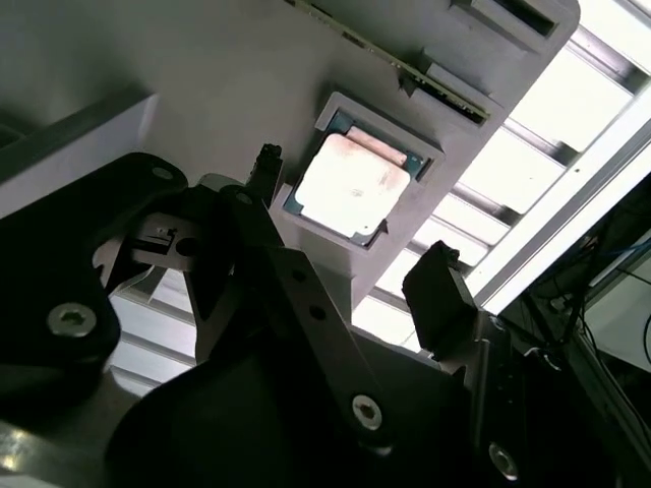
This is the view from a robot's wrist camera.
[request] Please tell me the depth of the surface at 243,144 as seen from the camera.
(a) 0.096 meters
(b) 0.191 meters
[reply] b
[request] Depth check: which is nearer the camera, the surface at 326,257 or the surface at 611,221?
(a) the surface at 611,221
(b) the surface at 326,257
[reply] b
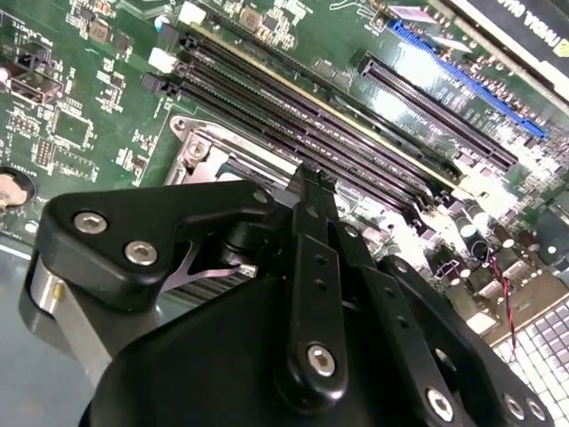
[request] Please tell me the depth of the surface at 558,320 as seen from the camera.
(a) 0.180 meters
(b) 0.112 meters
[reply] a
[request] Depth check: which is nearer the camera, the surface at 222,238 or the surface at 43,101?
(a) the surface at 222,238
(b) the surface at 43,101
[reply] a
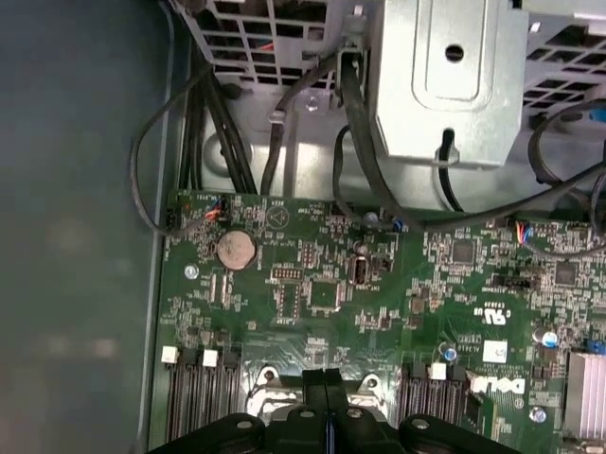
[request] Please tell me the depth of the surface at 342,237 as seen from the camera.
(a) 0.093 meters
(b) 0.979 meters
(c) 0.204 meters
(d) 0.447 meters
[reply] c
[request] Depth check: which is nearer the camera, the surface at 287,435 or the surface at 169,30?
(a) the surface at 287,435
(b) the surface at 169,30
[reply] a
